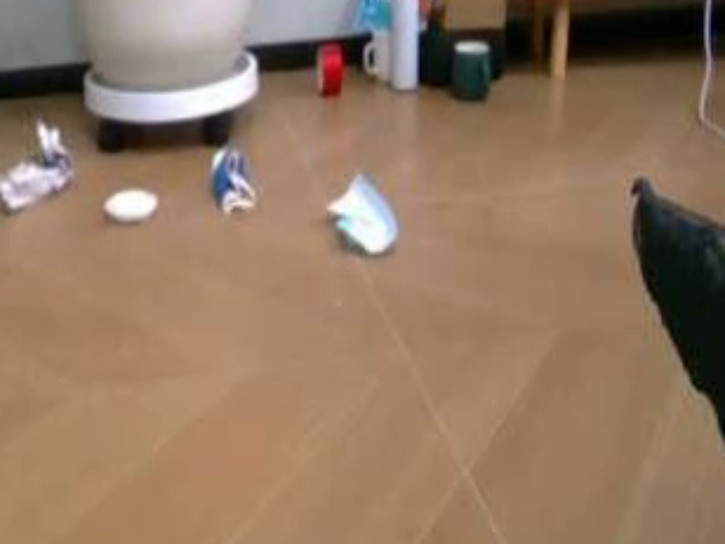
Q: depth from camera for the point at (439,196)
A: 4.6 feet
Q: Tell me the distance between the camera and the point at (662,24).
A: 7.8 feet
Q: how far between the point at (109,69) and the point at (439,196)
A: 2.3 feet
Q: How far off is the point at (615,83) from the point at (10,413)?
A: 5.1 feet
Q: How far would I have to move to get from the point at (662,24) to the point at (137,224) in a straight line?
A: 5.7 feet
